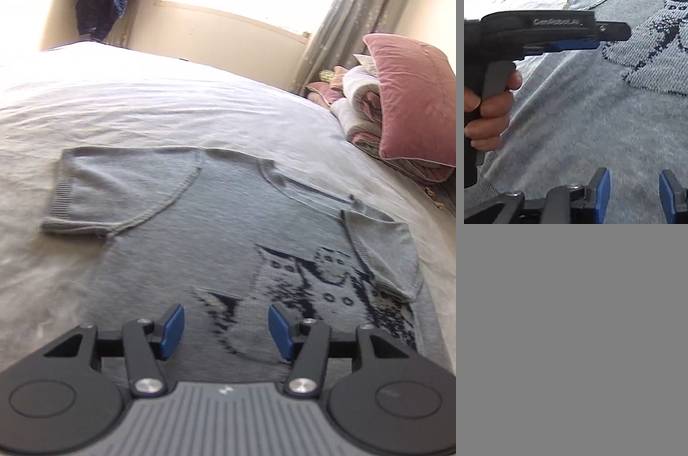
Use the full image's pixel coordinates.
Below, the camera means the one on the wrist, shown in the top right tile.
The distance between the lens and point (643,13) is 0.32 meters.
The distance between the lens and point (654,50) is 0.27 meters.
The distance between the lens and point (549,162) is 0.26 meters.
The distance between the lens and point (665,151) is 0.20 meters.
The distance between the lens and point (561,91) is 0.31 meters.
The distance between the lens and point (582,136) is 0.25 meters.
